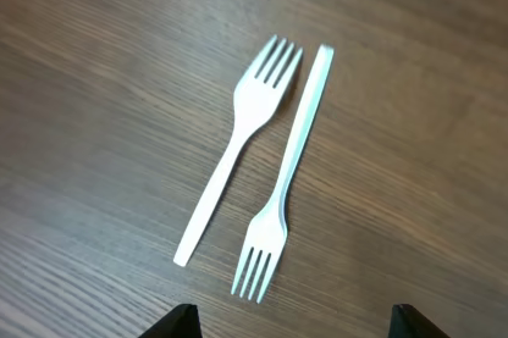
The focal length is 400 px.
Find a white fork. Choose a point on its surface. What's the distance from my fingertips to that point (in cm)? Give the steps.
Where the fingertips would meet: pixel (294, 323), depth: about 9.5 cm
White fork: pixel (269, 76), depth: about 24.1 cm
Forward = object depth - fingertip depth = 24.1 - 9.5 = 14.6 cm
Right of the fingertips: about -1.7 cm
Down from the fingertips: about -9.9 cm
Straight-line distance = sqrt(forward^2 + right^2 + down^2) = sqrt(14.6^2 + (-1.7)^2 + (-9.9)^2) = 17.7 cm
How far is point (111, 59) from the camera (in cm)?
26.0
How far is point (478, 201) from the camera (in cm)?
25.6
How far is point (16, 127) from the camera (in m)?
0.273
